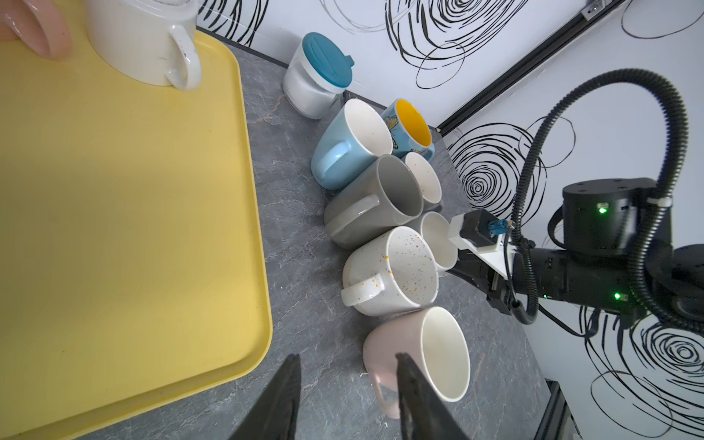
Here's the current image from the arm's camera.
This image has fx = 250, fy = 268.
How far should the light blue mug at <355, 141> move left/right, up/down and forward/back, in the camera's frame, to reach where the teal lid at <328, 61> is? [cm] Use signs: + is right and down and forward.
[-3.7, -12.9, +6.8]
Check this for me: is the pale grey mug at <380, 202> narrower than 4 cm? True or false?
False.
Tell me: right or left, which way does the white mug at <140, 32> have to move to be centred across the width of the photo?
right
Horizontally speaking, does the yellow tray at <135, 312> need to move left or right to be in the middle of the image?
right
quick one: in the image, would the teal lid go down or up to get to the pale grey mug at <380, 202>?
down
